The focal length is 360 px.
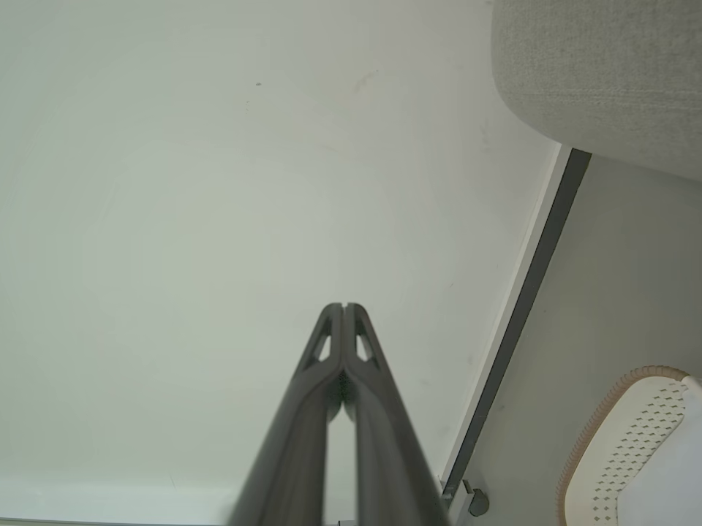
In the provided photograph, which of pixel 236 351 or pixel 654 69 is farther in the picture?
pixel 236 351

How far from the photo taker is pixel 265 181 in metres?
0.637

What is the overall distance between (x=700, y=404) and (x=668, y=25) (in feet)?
1.301

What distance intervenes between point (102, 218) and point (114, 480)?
2.505 feet

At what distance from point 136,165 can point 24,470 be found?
0.941 meters

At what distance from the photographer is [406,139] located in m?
0.624

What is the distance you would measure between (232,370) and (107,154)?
490mm

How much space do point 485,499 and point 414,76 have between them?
3.327 ft

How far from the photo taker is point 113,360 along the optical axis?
0.757 m

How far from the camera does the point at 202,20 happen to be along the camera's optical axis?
0.539 m

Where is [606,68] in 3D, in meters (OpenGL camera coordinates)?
(0.155, 0.119, -0.219)

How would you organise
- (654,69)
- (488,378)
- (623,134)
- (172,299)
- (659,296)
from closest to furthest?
(654,69) → (623,134) → (659,296) → (172,299) → (488,378)

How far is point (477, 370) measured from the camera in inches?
32.76

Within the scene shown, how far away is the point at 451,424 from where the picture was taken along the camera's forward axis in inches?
35.33

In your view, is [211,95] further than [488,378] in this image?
No

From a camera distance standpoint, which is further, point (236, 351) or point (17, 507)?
point (17, 507)

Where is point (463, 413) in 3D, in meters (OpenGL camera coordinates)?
(0.288, -0.388, -0.885)

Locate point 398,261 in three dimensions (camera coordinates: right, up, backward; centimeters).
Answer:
(9.2, 0.3, -71.0)

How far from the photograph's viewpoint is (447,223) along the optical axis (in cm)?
68.6

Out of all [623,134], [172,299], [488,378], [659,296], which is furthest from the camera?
[488,378]

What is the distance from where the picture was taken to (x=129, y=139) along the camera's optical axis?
0.592 m

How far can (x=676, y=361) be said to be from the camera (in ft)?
1.538

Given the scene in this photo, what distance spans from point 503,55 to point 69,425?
1137 mm
